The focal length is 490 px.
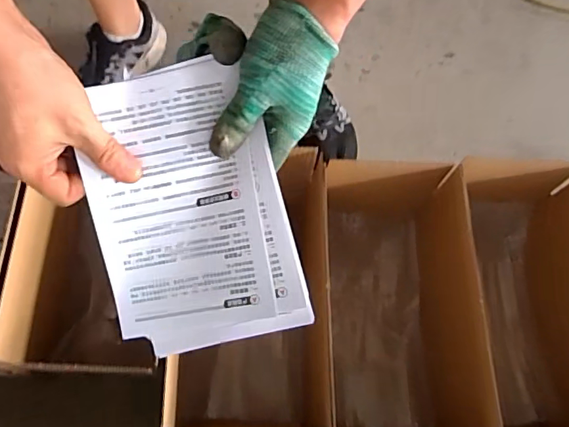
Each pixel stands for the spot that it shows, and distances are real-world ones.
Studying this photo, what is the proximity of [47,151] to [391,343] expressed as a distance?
1.882 feet

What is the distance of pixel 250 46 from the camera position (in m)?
0.365

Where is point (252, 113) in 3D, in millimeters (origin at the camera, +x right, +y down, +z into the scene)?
(-25, -76, 374)

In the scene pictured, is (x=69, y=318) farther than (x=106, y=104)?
Yes

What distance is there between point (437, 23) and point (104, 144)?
846mm

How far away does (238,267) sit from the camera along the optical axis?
1.283ft

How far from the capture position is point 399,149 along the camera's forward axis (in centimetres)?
89.3

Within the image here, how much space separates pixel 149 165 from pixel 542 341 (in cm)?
63.2

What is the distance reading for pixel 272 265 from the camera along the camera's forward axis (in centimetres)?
38.6

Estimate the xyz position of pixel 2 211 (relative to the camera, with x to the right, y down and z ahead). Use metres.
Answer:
(-0.445, -0.003, 0.749)

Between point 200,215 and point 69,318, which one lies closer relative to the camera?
point 200,215

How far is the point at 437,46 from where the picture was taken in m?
0.992

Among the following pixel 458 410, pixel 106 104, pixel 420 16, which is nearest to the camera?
pixel 106 104

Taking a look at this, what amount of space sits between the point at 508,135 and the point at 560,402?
51.4 cm

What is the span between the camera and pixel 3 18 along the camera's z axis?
0.314 metres

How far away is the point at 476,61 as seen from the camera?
3.311 feet

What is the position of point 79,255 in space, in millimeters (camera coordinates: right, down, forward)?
(-305, 62, 708)

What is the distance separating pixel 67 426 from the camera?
2.151ft

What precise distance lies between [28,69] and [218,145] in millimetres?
140

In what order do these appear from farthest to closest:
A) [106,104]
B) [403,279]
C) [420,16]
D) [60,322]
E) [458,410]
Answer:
1. [420,16]
2. [403,279]
3. [60,322]
4. [458,410]
5. [106,104]

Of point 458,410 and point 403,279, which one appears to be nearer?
point 458,410

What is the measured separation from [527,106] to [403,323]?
55.4 cm

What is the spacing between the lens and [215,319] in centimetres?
39.6
